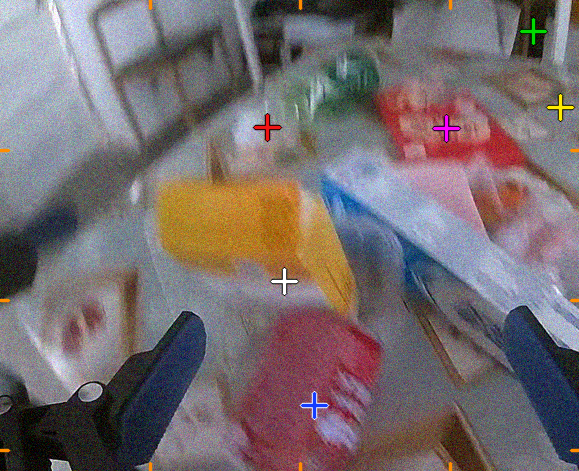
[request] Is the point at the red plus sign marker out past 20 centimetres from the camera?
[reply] Yes.
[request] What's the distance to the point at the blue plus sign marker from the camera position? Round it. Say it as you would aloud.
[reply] Sixteen centimetres.
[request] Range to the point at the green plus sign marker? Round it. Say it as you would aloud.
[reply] One hundred nineteen centimetres.
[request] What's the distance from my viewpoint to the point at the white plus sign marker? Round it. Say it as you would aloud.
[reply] Seventeen centimetres.
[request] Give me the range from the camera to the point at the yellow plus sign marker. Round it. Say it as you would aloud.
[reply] Thirty-nine centimetres.
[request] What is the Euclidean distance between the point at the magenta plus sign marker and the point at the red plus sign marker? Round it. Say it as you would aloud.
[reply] Twenty centimetres.
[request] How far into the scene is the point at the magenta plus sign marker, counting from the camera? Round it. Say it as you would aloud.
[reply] Thirty-eight centimetres.
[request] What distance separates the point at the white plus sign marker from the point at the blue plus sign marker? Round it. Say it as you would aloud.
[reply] Six centimetres.
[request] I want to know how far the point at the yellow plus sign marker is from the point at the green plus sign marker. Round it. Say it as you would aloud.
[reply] One hundred twenty-eight centimetres.
